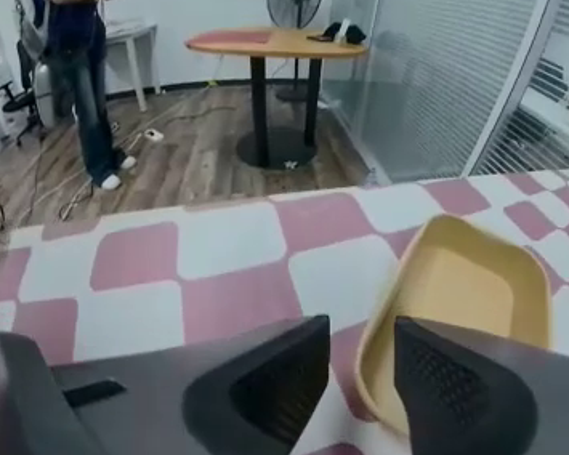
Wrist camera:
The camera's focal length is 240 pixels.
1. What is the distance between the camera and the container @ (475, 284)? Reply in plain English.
Estimated at 0.147 m.
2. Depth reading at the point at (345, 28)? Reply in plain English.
Around 0.928 m.
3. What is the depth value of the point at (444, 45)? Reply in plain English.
I'd estimate 0.622 m.
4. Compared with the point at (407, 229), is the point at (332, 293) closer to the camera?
Yes
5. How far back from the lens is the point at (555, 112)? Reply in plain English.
Looks like 0.305 m.
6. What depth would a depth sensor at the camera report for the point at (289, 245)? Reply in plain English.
0.214 m from the camera.
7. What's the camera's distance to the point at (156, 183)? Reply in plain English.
Looks like 1.463 m.
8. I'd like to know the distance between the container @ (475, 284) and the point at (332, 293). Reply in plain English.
I'd say 0.114 m.
